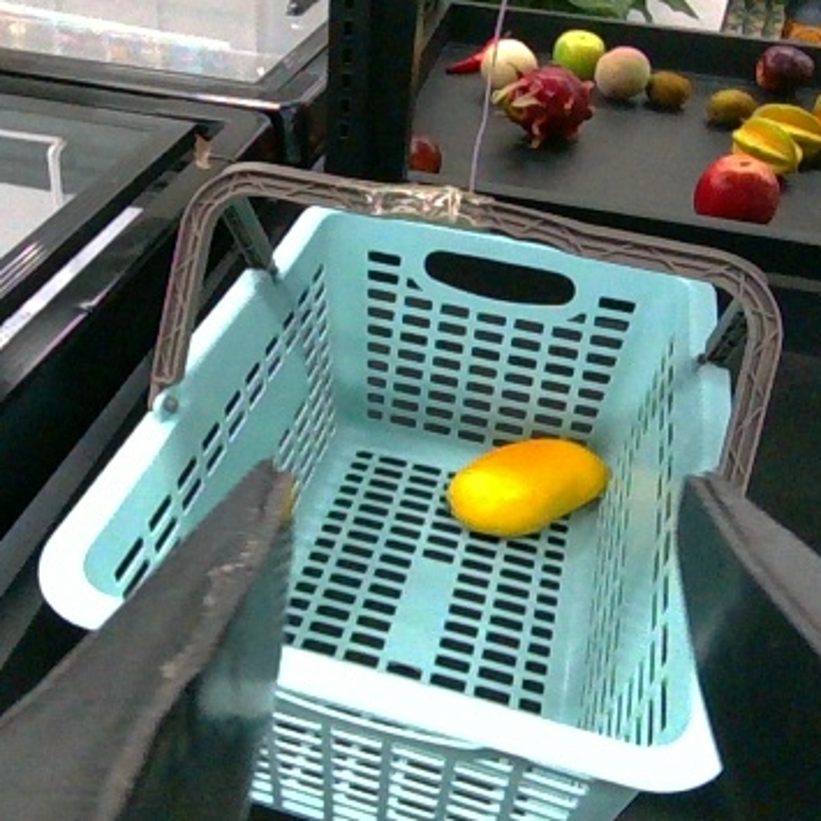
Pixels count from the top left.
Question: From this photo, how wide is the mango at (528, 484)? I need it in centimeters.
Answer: 6.5 centimeters

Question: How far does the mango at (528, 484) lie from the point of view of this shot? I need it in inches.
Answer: 25.5 inches

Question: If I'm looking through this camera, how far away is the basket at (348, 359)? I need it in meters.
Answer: 0.719 meters

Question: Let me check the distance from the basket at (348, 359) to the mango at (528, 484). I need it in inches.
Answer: 6.7 inches

